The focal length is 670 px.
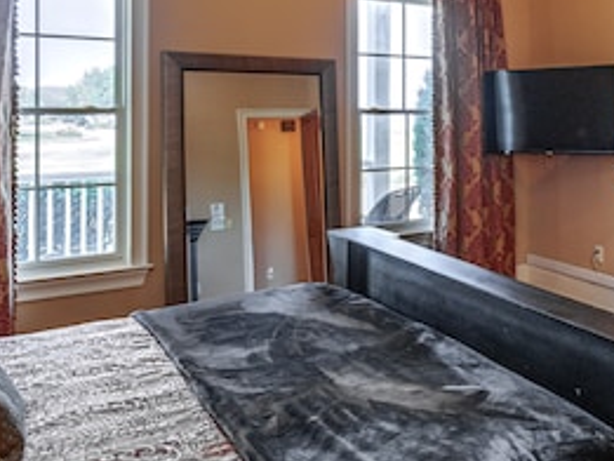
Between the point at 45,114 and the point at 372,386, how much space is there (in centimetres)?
265

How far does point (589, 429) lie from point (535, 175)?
3.70 meters

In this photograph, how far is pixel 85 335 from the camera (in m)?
2.59

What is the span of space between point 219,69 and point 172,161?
0.57 metres

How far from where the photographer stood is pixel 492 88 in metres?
4.52

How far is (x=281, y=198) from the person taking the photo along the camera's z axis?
13.7ft

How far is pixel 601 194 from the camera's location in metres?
4.36

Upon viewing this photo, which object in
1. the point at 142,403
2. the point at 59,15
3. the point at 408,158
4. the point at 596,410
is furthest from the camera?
the point at 408,158

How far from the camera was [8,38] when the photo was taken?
3517mm

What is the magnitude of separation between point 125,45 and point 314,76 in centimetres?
105

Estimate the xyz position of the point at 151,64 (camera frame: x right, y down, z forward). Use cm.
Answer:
(-80, -92, 388)

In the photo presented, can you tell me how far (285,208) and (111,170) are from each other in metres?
0.94

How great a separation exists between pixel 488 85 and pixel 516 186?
87 centimetres

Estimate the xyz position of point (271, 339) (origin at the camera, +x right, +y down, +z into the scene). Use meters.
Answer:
(-0.08, 0.33, 2.30)

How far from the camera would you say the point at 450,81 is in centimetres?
445

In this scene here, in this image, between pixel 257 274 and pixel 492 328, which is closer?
pixel 492 328

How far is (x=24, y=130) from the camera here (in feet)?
12.4

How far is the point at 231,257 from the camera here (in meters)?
4.10

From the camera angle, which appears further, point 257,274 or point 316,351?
point 257,274

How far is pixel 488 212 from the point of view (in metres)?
4.72

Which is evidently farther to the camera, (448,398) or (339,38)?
(339,38)

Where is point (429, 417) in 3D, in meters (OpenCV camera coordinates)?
(0.30, 0.43, 1.62)

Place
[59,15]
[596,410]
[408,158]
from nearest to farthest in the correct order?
[596,410] < [59,15] < [408,158]
